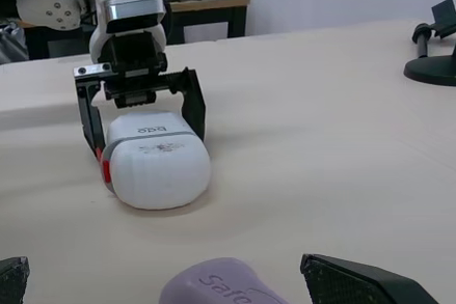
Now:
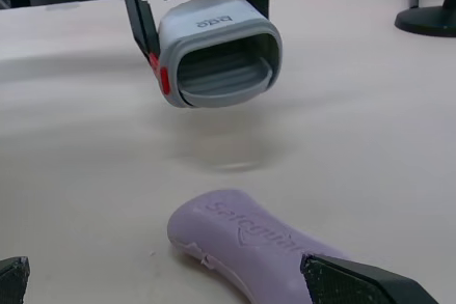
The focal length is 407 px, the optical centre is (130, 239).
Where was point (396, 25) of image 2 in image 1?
[404, 74]
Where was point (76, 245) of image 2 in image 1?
out of view
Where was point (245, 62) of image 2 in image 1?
moved
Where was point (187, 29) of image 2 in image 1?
moved
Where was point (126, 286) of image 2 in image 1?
out of view
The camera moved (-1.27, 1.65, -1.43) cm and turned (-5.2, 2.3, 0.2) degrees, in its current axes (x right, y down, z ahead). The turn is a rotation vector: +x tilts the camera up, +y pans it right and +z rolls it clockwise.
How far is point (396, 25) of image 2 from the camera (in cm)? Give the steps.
In image 1: (404, 74)
Lens distortion: small
Corrected for the turn = (404, 74) rotated by (5.2, -2.3, -0.2) degrees = (391, 33)
Parallax in y = 33 − 25 = 8 px, too small to triangulate
Depth ≈ 44.6 cm
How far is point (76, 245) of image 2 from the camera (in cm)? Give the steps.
In image 1: out of view, so can't triangulate
Depth ≈ 20.8 cm
